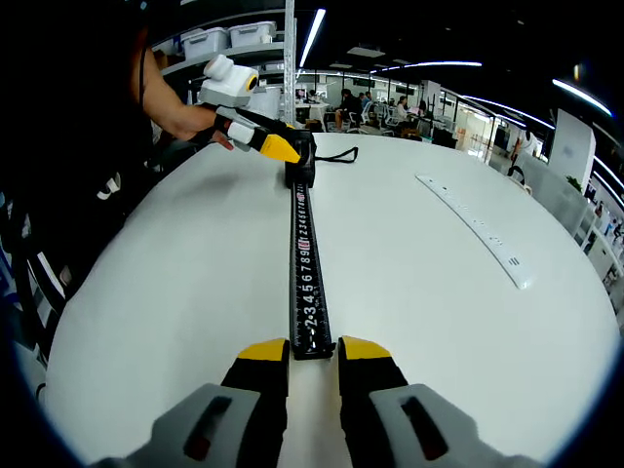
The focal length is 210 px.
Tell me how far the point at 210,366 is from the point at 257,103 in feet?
4.779

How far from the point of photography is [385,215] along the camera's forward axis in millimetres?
248

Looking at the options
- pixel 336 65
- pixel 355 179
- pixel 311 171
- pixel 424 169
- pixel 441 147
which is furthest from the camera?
pixel 336 65

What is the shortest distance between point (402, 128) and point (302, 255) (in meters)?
4.959

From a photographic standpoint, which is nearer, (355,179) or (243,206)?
(243,206)

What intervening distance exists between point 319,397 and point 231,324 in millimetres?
80

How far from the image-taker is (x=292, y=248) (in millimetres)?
189

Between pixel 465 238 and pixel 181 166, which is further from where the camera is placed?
pixel 181 166

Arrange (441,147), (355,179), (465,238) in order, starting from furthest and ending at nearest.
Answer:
(441,147) → (355,179) → (465,238)

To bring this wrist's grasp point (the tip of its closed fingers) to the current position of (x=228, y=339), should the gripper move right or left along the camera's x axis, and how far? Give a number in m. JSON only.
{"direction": "left", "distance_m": 0.064}

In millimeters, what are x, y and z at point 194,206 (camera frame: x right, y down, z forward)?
(-178, -51, 265)

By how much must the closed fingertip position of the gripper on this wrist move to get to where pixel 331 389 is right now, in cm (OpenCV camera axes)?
(0.6, 2.8, -2.5)

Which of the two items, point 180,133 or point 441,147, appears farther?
point 441,147

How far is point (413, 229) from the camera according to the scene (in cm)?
22.6

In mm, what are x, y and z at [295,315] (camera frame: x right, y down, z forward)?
(-13, 50, 130)

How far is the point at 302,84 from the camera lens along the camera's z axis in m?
4.795

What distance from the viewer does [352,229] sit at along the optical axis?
0.733ft

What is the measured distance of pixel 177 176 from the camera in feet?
1.237

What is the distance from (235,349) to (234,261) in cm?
8.7

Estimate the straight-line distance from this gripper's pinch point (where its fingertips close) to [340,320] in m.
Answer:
0.021

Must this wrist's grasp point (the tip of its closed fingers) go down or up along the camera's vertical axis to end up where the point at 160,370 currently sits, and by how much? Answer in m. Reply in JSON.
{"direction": "down", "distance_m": 0.031}

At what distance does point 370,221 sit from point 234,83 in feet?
0.830

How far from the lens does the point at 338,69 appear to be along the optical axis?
453.0 centimetres

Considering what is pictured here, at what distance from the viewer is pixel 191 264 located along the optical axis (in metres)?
0.177

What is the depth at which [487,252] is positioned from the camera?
7.71 inches

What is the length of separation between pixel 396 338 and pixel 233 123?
273 millimetres

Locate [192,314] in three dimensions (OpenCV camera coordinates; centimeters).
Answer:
(-9.7, 5.9, 13.5)
